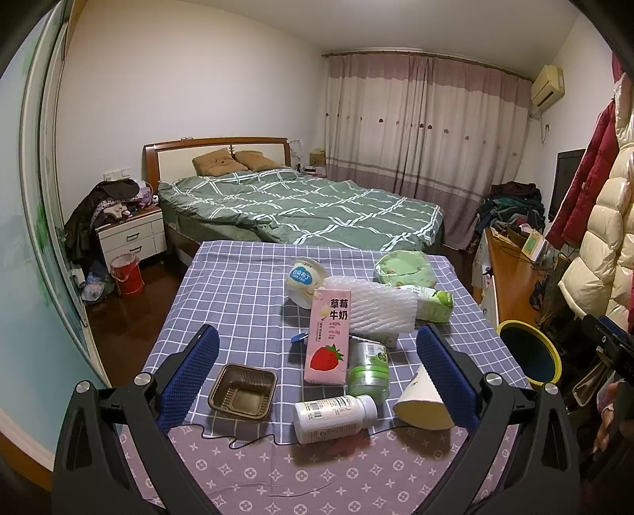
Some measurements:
If the two objects were actually the same size, which would look smaller in the image, the tipped paper cup near <422, 400> or the pudding cup near <305, 277>?
the pudding cup
If the gripper always grabs whichever remaining object is closest to the camera, would it grab the pudding cup near <305, 277> earlier than the green-lidded jar?
no
Which would be the incorrect pick if the instruction was 'take the one on the left in this view', the tipped paper cup near <422, 400> or the pudding cup near <305, 277>?
the tipped paper cup
Which side of centre would the tipped paper cup near <422, 400> appear on in a copy of this photo wrongly mirrored left-to-right once, left or right?
left
